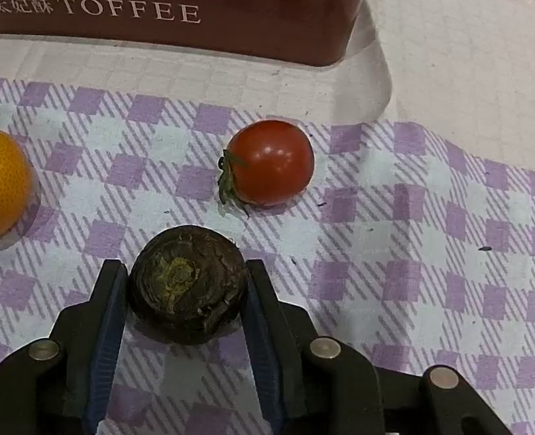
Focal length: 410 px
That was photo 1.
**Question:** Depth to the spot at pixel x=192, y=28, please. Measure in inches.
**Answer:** 5.8 inches

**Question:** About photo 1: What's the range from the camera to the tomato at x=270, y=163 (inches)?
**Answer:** 4.8 inches

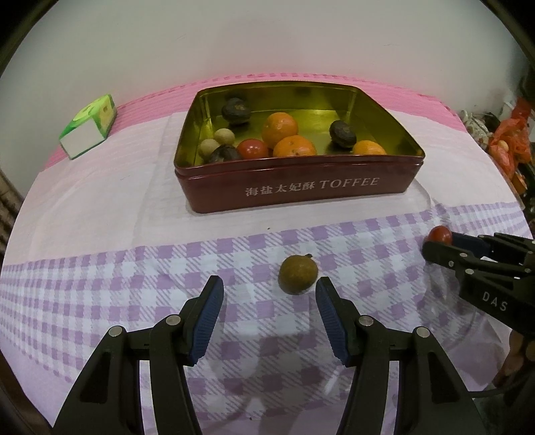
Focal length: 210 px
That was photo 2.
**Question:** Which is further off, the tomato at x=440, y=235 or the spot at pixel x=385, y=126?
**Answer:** the spot at pixel x=385, y=126

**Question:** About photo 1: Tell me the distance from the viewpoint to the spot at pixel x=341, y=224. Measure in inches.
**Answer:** 5.5 inches

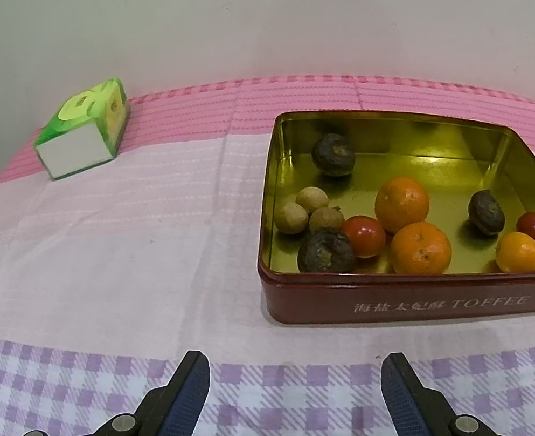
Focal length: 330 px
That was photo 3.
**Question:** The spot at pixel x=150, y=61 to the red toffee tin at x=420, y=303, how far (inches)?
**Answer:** 19.2 inches

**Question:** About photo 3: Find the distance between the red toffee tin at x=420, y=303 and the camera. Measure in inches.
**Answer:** 6.8 inches

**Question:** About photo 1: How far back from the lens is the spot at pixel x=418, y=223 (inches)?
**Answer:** 5.2 inches

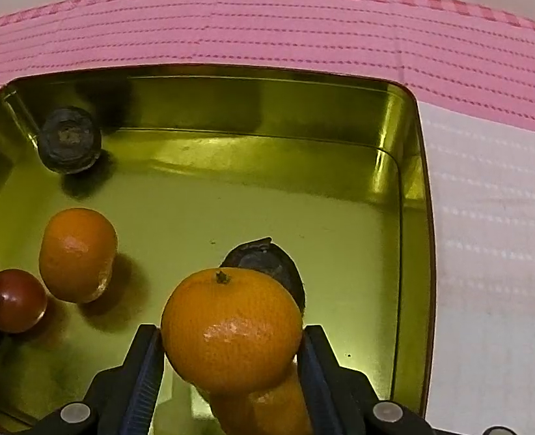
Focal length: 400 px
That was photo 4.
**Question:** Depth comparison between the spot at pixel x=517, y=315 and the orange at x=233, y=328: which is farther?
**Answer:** the spot at pixel x=517, y=315

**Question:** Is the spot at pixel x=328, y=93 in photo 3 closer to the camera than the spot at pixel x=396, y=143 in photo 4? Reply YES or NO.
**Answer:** NO

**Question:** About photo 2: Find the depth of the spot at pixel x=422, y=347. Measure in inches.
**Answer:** 2.0 inches

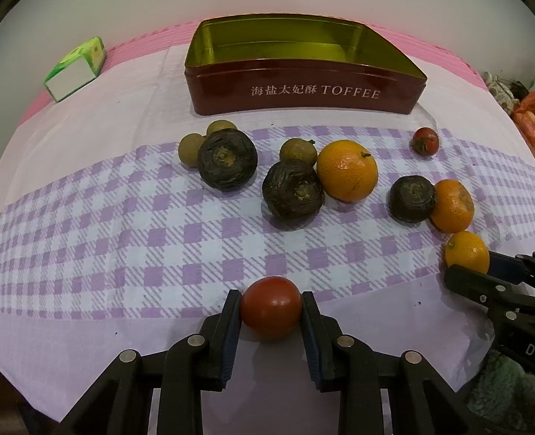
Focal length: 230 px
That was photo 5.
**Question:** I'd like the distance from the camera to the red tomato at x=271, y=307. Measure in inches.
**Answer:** 3.9 inches

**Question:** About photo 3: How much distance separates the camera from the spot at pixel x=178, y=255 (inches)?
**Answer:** 9.9 inches

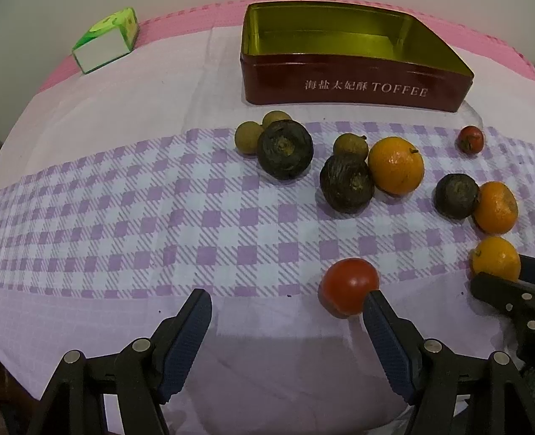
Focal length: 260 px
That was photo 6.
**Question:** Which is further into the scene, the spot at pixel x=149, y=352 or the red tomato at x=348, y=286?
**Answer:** the red tomato at x=348, y=286

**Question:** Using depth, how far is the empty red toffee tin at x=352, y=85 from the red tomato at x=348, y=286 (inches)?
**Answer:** 6.8 inches

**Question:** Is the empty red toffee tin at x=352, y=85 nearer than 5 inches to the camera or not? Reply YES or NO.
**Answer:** NO

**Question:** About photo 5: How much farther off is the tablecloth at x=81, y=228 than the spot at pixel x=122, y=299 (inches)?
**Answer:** 0.9 inches

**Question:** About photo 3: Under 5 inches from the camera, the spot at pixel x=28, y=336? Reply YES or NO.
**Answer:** NO

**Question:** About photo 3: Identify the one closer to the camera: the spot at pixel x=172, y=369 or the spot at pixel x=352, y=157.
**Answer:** the spot at pixel x=172, y=369

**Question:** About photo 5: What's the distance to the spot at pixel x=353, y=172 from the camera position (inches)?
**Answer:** 5.0 inches

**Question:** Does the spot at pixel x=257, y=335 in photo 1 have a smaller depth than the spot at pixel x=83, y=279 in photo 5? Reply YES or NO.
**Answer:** YES

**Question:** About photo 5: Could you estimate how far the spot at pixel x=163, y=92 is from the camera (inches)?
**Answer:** 8.3 inches

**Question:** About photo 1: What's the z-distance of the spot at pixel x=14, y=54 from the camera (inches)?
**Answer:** 5.9 inches

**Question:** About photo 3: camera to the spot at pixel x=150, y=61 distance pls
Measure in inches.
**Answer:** 17.8 inches

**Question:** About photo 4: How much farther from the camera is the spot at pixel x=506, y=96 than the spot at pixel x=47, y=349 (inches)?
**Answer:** 3.1 inches

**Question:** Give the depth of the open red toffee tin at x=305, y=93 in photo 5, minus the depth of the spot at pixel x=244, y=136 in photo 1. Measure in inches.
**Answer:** 2.2 inches

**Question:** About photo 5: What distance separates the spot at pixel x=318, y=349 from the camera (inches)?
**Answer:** 2.8 inches

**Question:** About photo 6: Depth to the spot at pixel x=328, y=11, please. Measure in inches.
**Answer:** 10.4 inches

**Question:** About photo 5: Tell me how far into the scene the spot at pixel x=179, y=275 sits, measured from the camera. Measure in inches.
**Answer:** 5.1 inches

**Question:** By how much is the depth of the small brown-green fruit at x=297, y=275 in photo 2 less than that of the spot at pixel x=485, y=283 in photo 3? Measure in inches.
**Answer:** 1.1 inches

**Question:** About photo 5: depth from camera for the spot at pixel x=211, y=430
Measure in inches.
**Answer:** 3.4 inches

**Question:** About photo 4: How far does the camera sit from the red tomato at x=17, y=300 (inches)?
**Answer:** 5.9 inches

